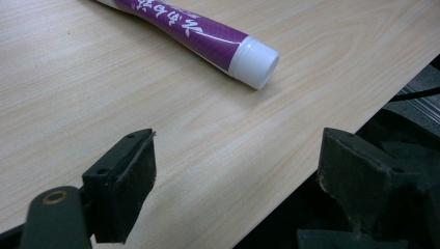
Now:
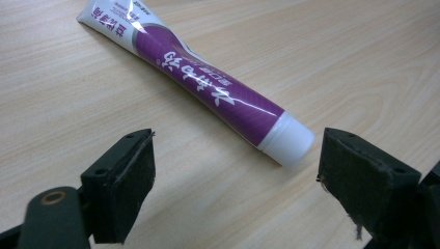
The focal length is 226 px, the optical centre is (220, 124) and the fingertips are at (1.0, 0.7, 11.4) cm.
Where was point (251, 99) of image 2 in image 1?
[218, 27]
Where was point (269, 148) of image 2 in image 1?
[237, 69]
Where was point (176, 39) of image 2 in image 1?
out of view
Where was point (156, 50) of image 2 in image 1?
out of view
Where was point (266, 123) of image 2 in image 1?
[231, 45]
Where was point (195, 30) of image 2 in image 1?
out of view
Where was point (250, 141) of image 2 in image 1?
[221, 67]
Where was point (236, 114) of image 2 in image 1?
[204, 41]
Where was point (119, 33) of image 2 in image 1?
out of view
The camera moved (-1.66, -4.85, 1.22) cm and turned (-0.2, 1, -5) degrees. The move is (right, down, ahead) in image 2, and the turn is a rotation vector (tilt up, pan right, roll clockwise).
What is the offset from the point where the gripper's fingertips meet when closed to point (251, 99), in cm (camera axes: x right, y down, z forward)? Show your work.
In image 1: (218, 27)
Lens distortion: small
Corrected for the turn = (218, 27) rotated by (0.2, -1, 5) degrees = (223, 26)
Shift in y = 26 - 99 = -73 px
Pixels from centre = 26 - 124 = -98 px
Depth = (focal length · move down - pixels from centre · move ahead) / shift = (226 · (-4.85) - (-98) · 1.22) / (-73) = (-1096.1 - (-119.56)) / (-73) = -976.54 / (-73) = 13.4 cm
Right of the camera = (x - centre x) · depth / focal length = (251 - 220) · 13.4 / 226 = 1.8 cm
Down from the camera = (y - centre y) · depth / focal length = (99 - 124) · 13.4 / 226 = -1.5 cm
From the fingertips = (right, down, depth) - fingertips = (1.8, -1.5, 13.4) - (1.0, 0.7, 11.4) = (0.8, -2.2, 2.0) cm
Between the fingers? no
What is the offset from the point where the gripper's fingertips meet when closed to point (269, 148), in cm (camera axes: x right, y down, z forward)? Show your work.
In image 1: (237, 69)
Lens distortion: small
Corrected for the turn = (237, 69) rotated by (0.2, -1, 5) degrees = (238, 70)
Shift in y = 70 - 148 = -78 px
Pixels from centre = 70 - 124 = -54 px
Depth = (focal length · move down - pixels from centre · move ahead) / shift = (226 · (-4.85) - (-54) · 1.22) / (-78) = (-1096.1 - (-65.88)) / (-78) = -1030.22 / (-78) = 13.2 cm
Right of the camera = (x - centre x) · depth / focal length = (269 - 220) · 13.2 / 226 = 2.9 cm
Down from the camera = (y - centre y) · depth / focal length = (148 - 124) · 13.2 / 226 = 1.4 cm
From the fingertips = (right, down, depth) - fingertips = (2.9, 1.4, 13.2) - (1.0, 0.7, 11.4) = (1.9, 0.7, 1.8) cm
Between the fingers? no
